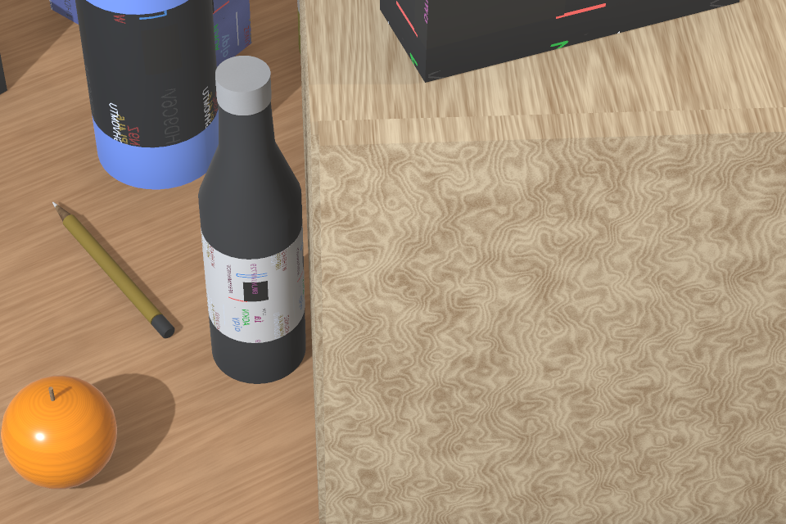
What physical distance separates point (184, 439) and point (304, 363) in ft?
0.308

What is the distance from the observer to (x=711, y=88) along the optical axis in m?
0.816

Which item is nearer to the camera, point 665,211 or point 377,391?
point 665,211

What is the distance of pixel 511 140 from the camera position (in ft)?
2.591

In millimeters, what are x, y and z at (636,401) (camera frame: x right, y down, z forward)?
(129, 74, 936)

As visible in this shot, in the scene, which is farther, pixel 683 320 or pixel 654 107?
pixel 683 320

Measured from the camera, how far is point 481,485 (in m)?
0.983

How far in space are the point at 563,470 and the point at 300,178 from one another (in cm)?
34.8

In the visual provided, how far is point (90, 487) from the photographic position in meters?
1.053

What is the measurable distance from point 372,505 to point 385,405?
90 millimetres

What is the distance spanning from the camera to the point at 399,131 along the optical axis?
792 millimetres

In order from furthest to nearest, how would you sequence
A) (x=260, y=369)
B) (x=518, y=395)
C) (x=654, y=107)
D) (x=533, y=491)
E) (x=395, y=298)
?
(x=260, y=369) → (x=533, y=491) → (x=518, y=395) → (x=395, y=298) → (x=654, y=107)

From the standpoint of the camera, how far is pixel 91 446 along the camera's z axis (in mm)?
1019

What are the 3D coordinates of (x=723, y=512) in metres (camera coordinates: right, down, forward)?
(0.190, 0.144, 1.018)

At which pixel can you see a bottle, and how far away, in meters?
[252, 234], 1.009 meters

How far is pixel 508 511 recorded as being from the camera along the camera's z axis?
1.004 m

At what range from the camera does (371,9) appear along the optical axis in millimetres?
850

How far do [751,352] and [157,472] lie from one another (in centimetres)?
36.7
